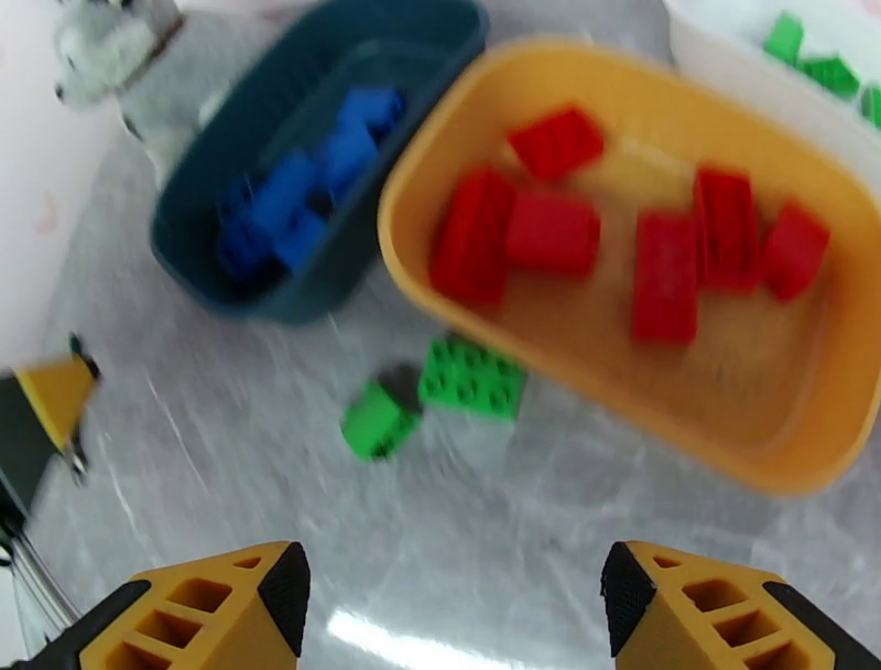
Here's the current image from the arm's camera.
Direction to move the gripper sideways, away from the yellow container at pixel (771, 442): left.
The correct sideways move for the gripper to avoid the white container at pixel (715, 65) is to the left.
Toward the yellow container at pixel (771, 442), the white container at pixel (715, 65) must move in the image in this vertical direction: down.
